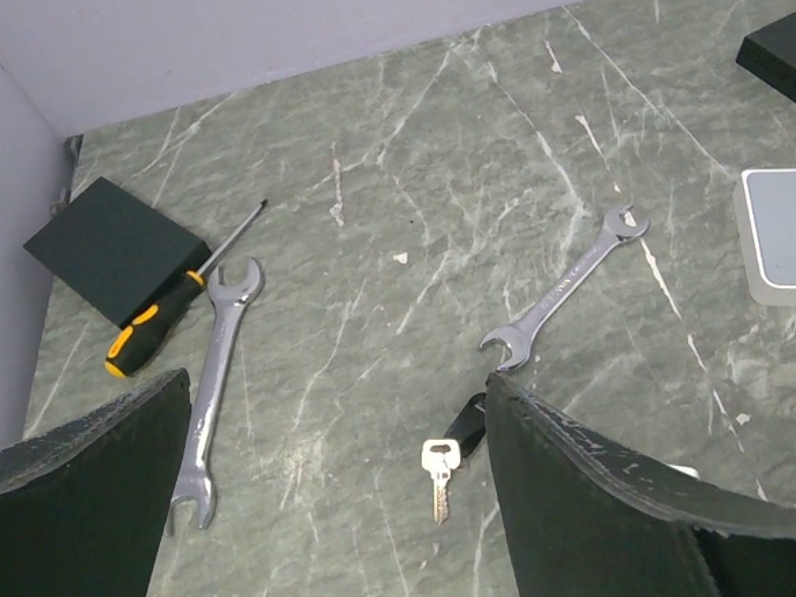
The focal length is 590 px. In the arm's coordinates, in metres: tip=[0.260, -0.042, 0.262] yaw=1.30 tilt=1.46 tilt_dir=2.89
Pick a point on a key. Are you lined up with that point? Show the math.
Key: at (440, 450)
Spot straight below the gripper: (429, 564)
Gap right in the picture: about 0.012 m
Gap up in the picture: about 0.071 m
Picture right, in the arm's axes = (cos(yaw), sin(yaw)) = (cos(1.30), sin(1.30)) = (0.267, 0.964)
Picture up, in the arm's axes = (-sin(yaw), cos(yaw)) = (-0.964, 0.267)
Move = gap right * picture right + gap up * picture up = 0.012 * (0.267, 0.964) + 0.071 * (-0.964, 0.267) = (-0.065, 0.031) m
Target = tip + move = (0.260, -0.042) + (-0.065, 0.031) = (0.195, -0.011) m
Length of the move = sqrt((-0.065)^2 + 0.031^2) = 0.072 m
Lined up (within 0.02 m)? 0.072 >= 0.02, so no
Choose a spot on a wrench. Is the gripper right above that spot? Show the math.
Wrench: at (516, 336)
Spot straight below the gripper: (429, 564)
Gap right in the picture: about 0.070 m
Gap up in the picture: about 0.146 m
Picture right, in the arm's axes = (cos(yaw), sin(yaw)) = (cos(1.30), sin(1.30)) = (0.267, 0.964)
Picture up, in the arm's axes = (-sin(yaw), cos(yaw)) = (-0.964, 0.267)
Move = gap right * picture right + gap up * picture up = 0.070 * (0.267, 0.964) + 0.146 * (-0.964, 0.267) = (-0.122, 0.106) m
Target = tip + move = (0.260, -0.042) + (-0.122, 0.106) = (0.138, 0.064) m
Length of the move = sqrt((-0.122)^2 + 0.106^2) = 0.162 m
Lined up (within 0.02 m)? 0.162 >= 0.02, so no
